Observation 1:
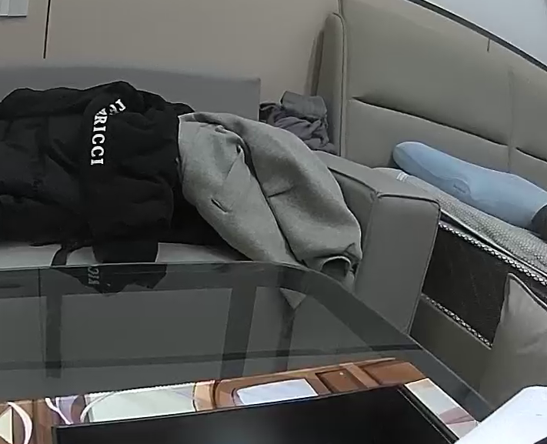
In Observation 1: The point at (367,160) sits 154 centimetres from the camera.
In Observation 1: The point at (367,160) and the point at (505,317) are 85 centimetres apart.
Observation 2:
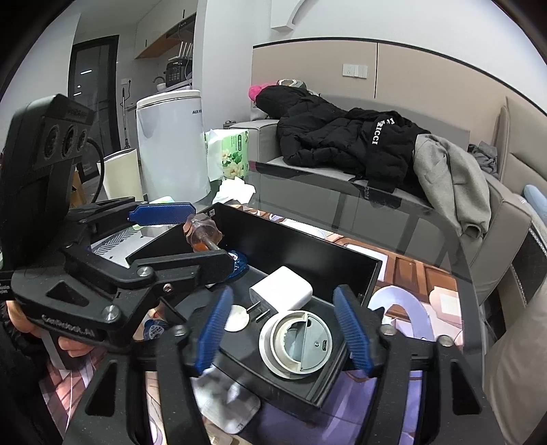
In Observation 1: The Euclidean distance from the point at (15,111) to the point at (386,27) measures 122 centimetres.
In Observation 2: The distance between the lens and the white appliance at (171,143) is 30 centimetres.
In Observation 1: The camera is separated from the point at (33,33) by 123 centimetres.
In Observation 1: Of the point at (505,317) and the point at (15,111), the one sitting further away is the point at (15,111).
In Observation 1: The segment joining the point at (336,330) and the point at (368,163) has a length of 115 centimetres.
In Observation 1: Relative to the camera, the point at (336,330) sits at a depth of 46 centimetres.
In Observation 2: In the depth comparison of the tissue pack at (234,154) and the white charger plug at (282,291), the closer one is the white charger plug.
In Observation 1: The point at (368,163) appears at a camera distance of 154 centimetres.
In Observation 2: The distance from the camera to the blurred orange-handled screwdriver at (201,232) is 14 centimetres.
